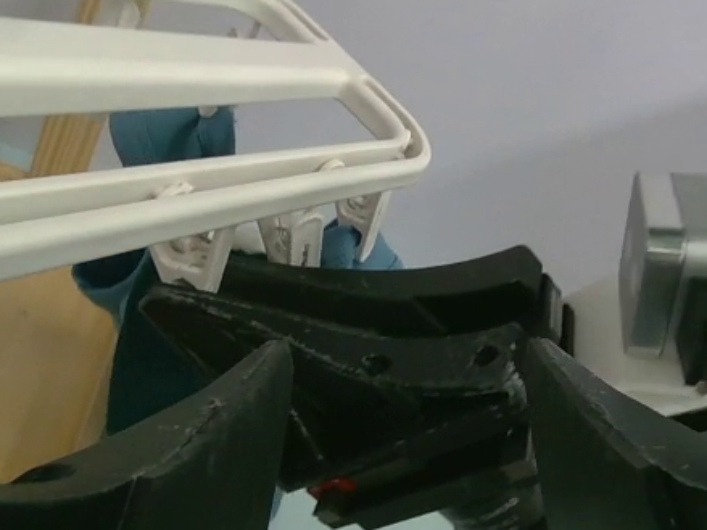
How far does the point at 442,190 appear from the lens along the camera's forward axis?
31.37 inches

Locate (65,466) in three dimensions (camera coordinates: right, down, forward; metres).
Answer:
(-0.037, 0.026, 0.085)

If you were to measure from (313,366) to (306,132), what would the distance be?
0.57 meters

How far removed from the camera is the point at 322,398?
0.637ft

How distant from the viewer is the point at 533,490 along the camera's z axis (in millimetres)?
209

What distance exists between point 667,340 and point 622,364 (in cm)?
1.4

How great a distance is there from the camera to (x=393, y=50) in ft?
2.19

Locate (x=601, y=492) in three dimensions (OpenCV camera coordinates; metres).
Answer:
(0.037, 0.034, 0.091)

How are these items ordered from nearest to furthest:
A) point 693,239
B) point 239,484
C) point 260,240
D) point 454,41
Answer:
point 239,484 < point 693,239 < point 260,240 < point 454,41

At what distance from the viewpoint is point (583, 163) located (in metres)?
0.78

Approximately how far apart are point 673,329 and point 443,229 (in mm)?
682

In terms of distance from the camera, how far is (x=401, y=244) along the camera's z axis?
2.812 ft

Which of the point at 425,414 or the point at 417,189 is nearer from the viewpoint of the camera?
the point at 425,414

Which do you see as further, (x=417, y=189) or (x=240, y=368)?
(x=417, y=189)

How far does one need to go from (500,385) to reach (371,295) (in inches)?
1.92

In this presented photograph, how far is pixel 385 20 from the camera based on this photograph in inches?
25.47

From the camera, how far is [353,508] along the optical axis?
8.02 inches

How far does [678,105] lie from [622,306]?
2.171 ft

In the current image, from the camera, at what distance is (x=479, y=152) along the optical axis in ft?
2.49

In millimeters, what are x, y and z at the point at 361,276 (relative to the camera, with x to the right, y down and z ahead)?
(2, 4, 205)

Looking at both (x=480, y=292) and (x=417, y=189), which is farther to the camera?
(x=417, y=189)

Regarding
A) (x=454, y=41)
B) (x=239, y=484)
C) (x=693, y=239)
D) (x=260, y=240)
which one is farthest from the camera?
(x=454, y=41)

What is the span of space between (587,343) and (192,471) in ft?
0.45
